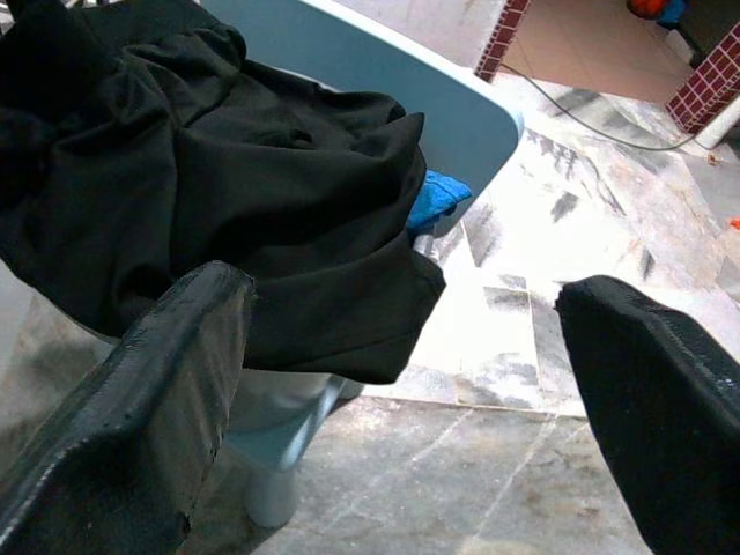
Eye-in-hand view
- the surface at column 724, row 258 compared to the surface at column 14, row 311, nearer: the surface at column 14, row 311
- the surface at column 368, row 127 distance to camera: 41.8 cm
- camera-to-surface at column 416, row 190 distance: 35.8 cm
